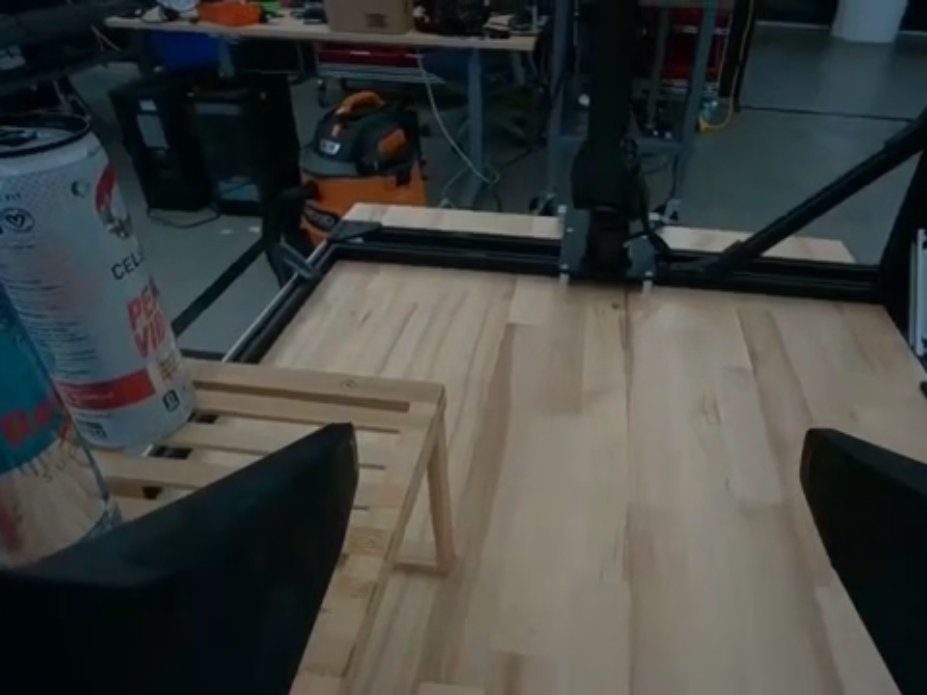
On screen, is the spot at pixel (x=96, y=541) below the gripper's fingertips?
Yes.
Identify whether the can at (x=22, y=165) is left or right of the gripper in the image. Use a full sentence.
Compared with the jaws, the can at (x=22, y=165) is off to the left.
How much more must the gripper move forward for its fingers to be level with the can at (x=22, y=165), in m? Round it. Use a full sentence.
For the fingertips to be even with the can at (x=22, y=165), the arm must advance 0.15 metres.
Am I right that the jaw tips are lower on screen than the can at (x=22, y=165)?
Yes.
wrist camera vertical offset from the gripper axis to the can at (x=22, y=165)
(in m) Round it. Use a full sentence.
The gripper's vertical error to the can at (x=22, y=165), expressed in its own frame, is 0.04 metres up.
